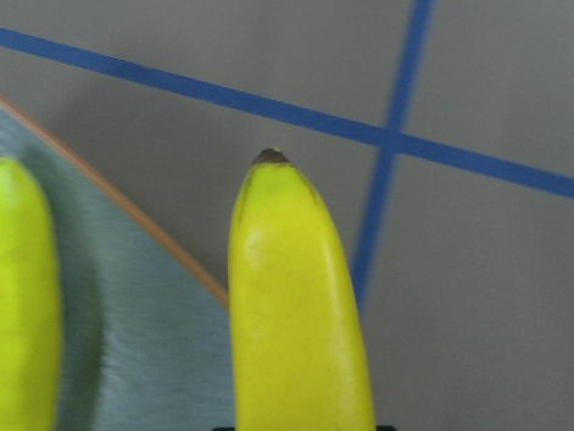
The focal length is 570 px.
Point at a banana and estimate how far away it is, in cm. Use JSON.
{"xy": [302, 388], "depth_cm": 14.0}
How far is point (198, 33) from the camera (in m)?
0.31
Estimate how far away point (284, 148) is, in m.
0.30
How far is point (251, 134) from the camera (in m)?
0.30
